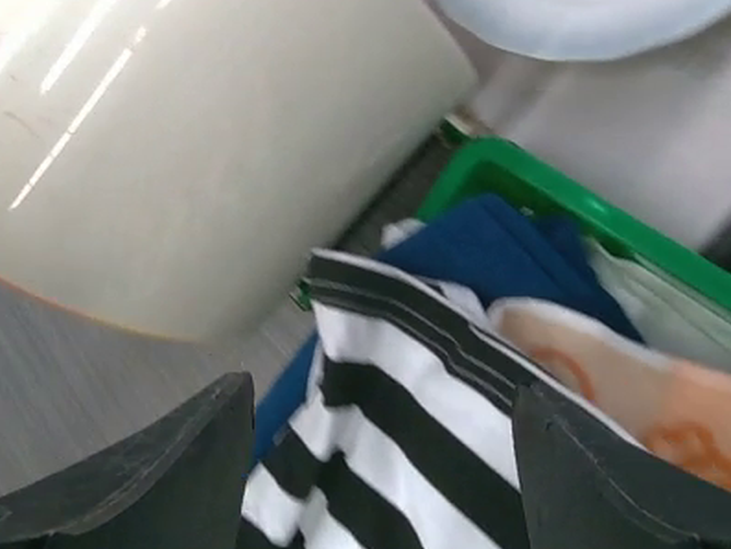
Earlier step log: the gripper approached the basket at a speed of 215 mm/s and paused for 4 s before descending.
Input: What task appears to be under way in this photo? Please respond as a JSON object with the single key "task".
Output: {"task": "handling cloth items in a basket with a gripper"}
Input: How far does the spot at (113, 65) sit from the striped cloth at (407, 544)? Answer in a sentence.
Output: Between the striped cloth at (407, 544) and the spot at (113, 65), the distance is 18.9 centimetres.
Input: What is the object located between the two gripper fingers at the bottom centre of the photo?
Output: It is a piece of black-and-white striped cloth.
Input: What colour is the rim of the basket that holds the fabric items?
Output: Green
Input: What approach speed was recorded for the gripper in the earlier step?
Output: 215 mm/s
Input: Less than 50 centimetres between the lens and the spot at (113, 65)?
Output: Yes
